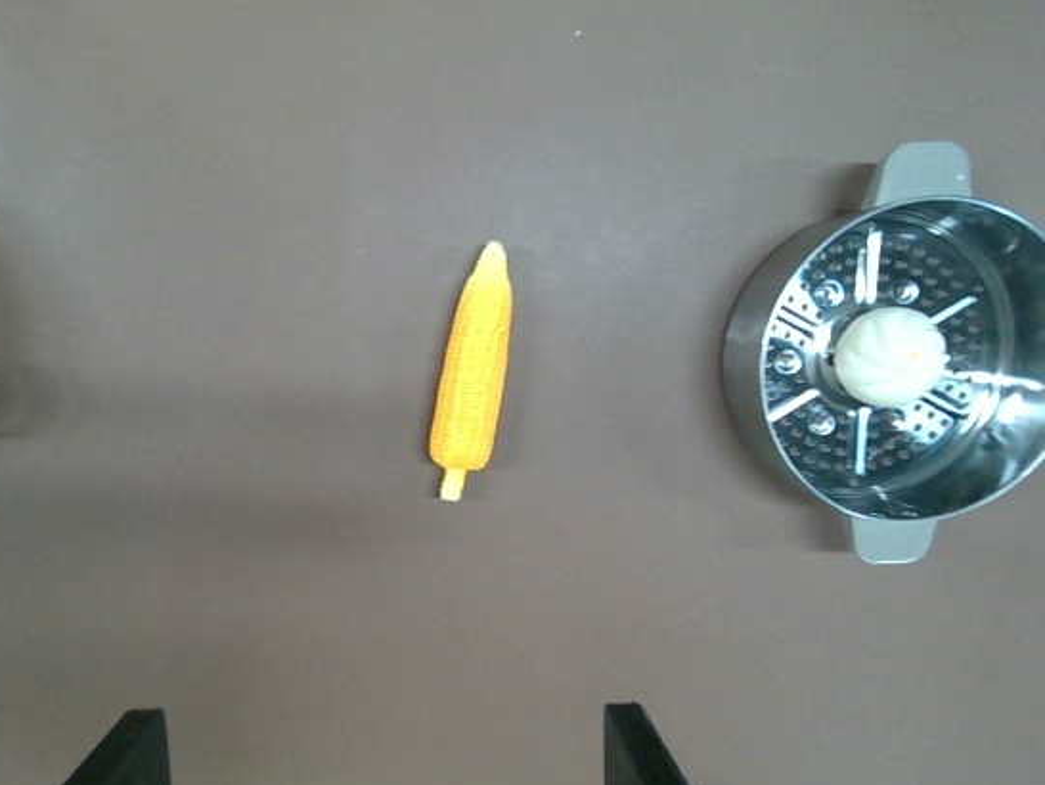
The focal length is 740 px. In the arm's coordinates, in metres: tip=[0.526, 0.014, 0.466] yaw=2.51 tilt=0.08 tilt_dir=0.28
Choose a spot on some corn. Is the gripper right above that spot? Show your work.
Corn: at (477, 353)
Where the gripper would land: (443, 428)
Offset right in the image ≈ 0.028 m
Offset up in the image ≈ 0.059 m
Image right, in the arm's axes = (cos(yaw), sin(yaw)) = (cos(2.51), sin(2.51)) = (-0.807, 0.590)
Image up, in the arm's axes = (-sin(yaw), cos(yaw)) = (-0.590, -0.807)
Move = offset right * image right + offset up * image up = 0.028 * (-0.807, 0.590) + 0.059 * (-0.590, -0.807) = (-0.057, -0.031) m
Goal = tip + move = (0.526, 0.014) + (-0.057, -0.031) = (0.469, -0.017) m
Length of the move = sqrt((-0.057)^2 + (-0.031)^2) = 0.065 m
Lined up (within 0.02 m)? 0.065 >= 0.02, so no
